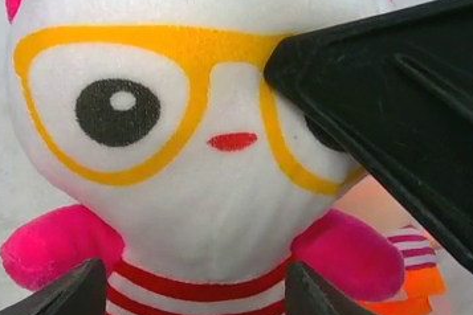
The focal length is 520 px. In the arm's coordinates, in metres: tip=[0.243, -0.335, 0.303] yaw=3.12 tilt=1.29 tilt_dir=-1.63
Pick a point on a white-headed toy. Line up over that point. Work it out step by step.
White-headed toy: at (192, 73)
Where the gripper would land: (194, 277)
Error right in the image ≈ -0.006 m
Error up in the image ≈ 0.043 m
Image right, in the arm's axes = (cos(yaw), sin(yaw)) = (cos(3.12), sin(3.12)) = (-1.000, 0.022)
Image up, in the arm's axes = (-sin(yaw), cos(yaw)) = (-0.022, -1.000)
Move = error right * image right + error up * image up = -0.006 * (-1.000, 0.022) + 0.043 * (-0.022, -1.000) = (0.005, -0.043) m
Goal = tip + move = (0.243, -0.335) + (0.005, -0.043) = (0.248, -0.378) m
Length of the move = sqrt(0.005^2 + (-0.043)^2) = 0.043 m
Lined up before moving (within 0.02 m)? 0.043 >= 0.02, so no
